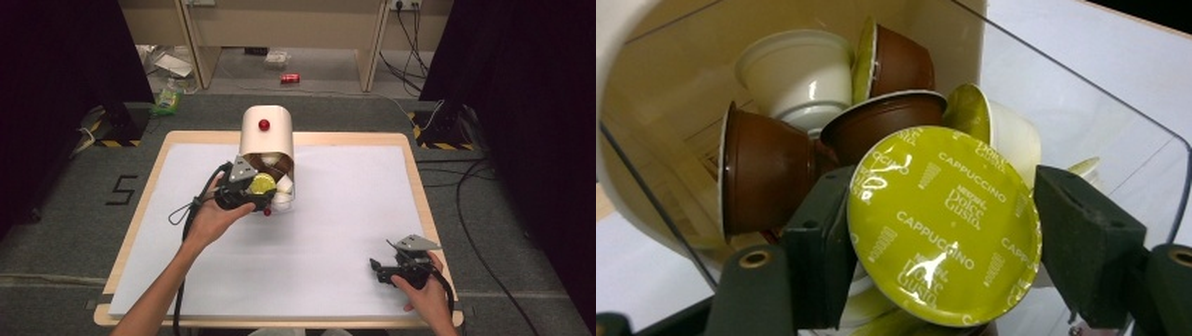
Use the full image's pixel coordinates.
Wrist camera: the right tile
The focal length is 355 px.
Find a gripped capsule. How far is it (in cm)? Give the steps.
Position in the image: (945, 225)
Opposite edges: (869, 276), (1019, 175)
Size in the image = sqrt((1019 - 869)^2 + (276 - 175)^2) = 181 px
True size ≈ 4.5 cm
Distance from the camera = focal length * true size / size in the image = 355 * 4.5 / 181 = 8.8 cm
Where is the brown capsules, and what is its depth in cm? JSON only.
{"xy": [764, 170], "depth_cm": 11.2}
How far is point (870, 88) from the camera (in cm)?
13.4
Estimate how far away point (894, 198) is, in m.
0.085
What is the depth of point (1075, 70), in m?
0.359
